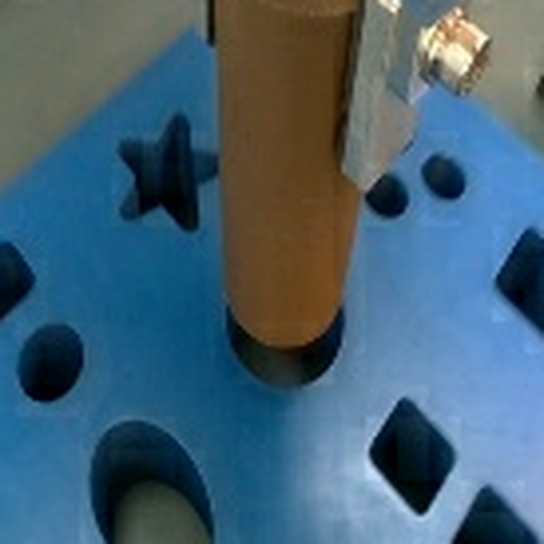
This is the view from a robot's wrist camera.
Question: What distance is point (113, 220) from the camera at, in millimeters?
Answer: Approximately 239 mm.

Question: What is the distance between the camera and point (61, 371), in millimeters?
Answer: Approximately 238 mm.

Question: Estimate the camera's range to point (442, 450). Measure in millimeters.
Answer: Approximately 218 mm.

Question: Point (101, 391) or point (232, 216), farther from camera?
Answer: Point (101, 391).

